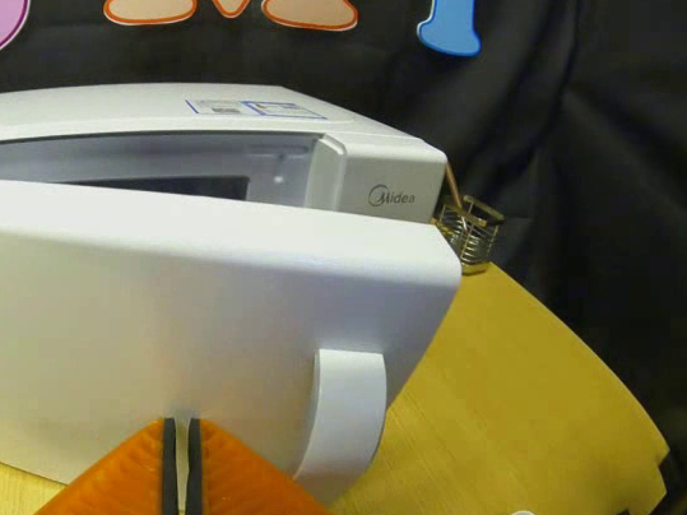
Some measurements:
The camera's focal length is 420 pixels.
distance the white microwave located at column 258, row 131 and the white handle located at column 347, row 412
165 mm
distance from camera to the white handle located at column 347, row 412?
121 mm
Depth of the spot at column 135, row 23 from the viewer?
398 mm
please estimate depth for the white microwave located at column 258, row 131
209 mm
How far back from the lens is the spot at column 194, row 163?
203 mm
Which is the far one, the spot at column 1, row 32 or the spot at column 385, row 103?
the spot at column 385, row 103
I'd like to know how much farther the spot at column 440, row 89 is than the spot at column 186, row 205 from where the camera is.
560 mm
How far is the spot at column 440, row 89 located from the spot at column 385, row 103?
124 mm
